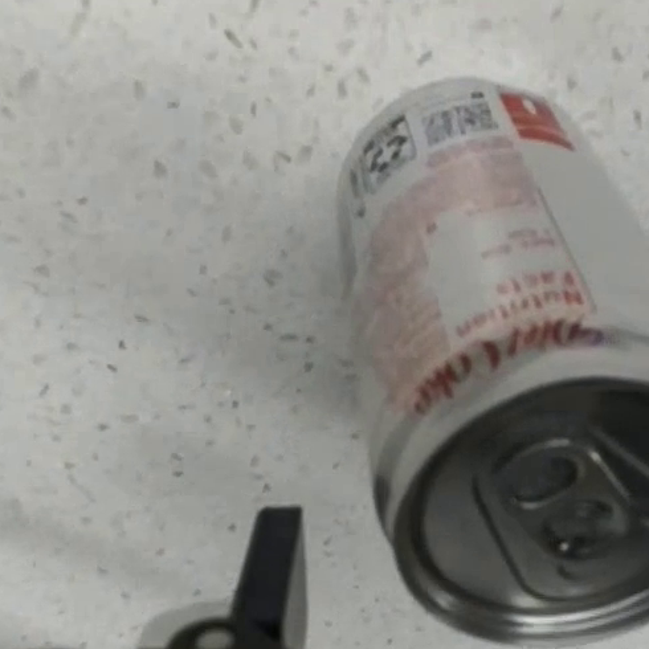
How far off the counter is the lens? The camera is at 0.200 m.
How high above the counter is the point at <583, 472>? Its height is 0.104 m.
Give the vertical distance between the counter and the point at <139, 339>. It's 0.000 m up.
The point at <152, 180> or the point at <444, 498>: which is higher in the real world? It's the point at <444, 498>.
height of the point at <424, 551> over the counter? It's 0.104 m up.
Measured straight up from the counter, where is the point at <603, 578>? It's 0.104 m up.
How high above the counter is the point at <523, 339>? Its height is 0.097 m.
